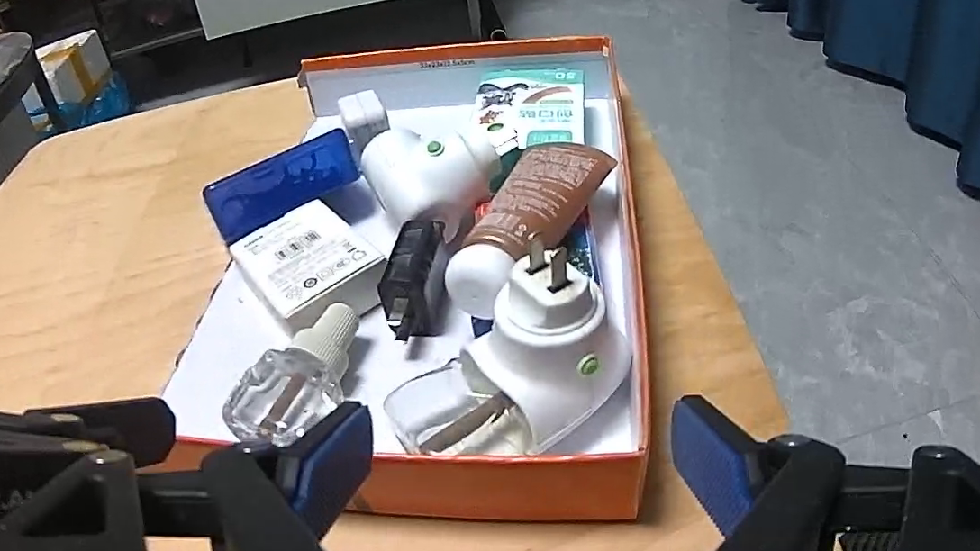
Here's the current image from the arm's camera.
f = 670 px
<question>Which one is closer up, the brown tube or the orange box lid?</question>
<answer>The orange box lid</answer>
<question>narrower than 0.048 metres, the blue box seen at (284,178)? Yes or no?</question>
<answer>Yes</answer>
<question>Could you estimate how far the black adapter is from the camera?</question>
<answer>0.288 metres</answer>
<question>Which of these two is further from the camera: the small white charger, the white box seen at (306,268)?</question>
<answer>The small white charger</answer>
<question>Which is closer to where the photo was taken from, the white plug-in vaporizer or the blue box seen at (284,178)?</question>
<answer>The white plug-in vaporizer</answer>
